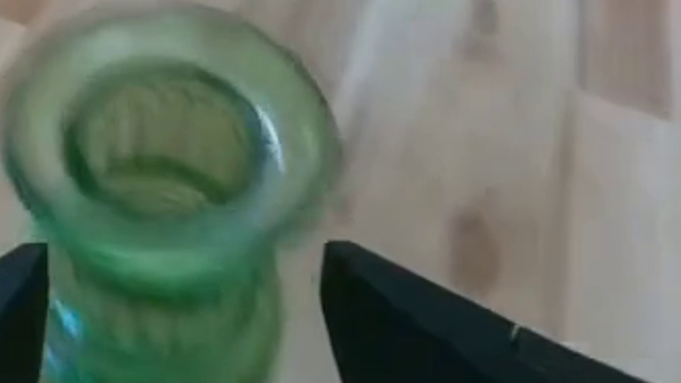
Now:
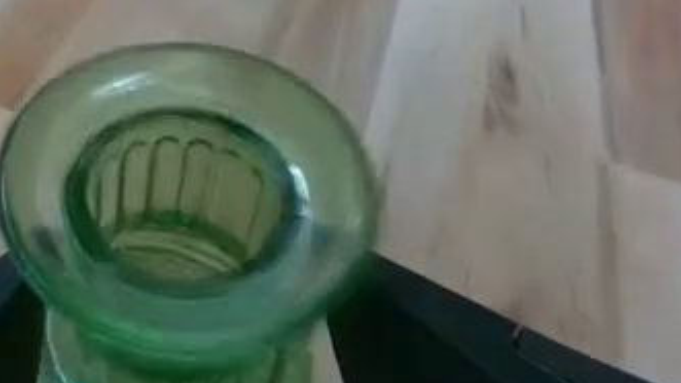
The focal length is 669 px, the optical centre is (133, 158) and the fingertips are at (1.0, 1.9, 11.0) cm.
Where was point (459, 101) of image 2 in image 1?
[441, 32]
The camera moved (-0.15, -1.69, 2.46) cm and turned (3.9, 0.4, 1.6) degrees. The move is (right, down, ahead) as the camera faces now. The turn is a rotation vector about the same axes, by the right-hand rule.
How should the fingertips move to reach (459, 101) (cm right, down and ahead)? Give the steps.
Match in image 1: (441, 32)
Lens distortion: small
Corrected for the turn = (441, 32) rotated by (-3.9, -0.4, -1.6) degrees = (429, 71)
Parallax in x = 429 - 459 = -30 px
Pixels from centre = 429 - 133 = 296 px
Depth = (focal length · move right - pixels from centre · move ahead) / parallax = (669 · (-0.15) - 296 · 2.46) / (-30) = (-100.35 - 728.16) / (-30) = -828.51 / (-30) = 27.6 cm
Right of the camera ≈ 13.6 cm
Down from the camera ≈ -2.3 cm
From the fingertips = (right, down, depth) - fingertips = (13.6, -2.3, 27.6) - (1.0, 1.9, 11.0) = (12.6, -4.2, 16.6) cm
Between the fingers? no
